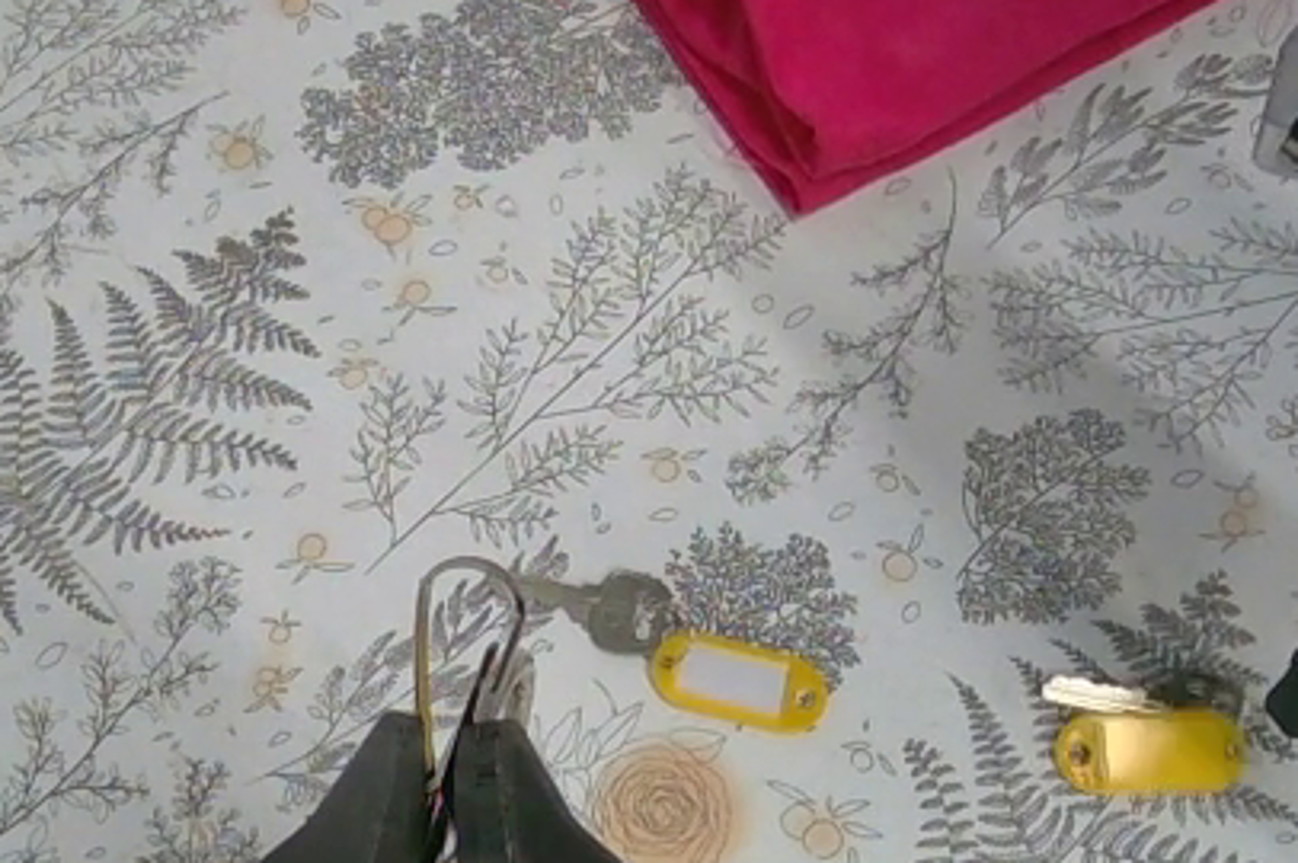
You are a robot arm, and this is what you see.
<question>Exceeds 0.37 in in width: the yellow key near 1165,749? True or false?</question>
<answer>true</answer>
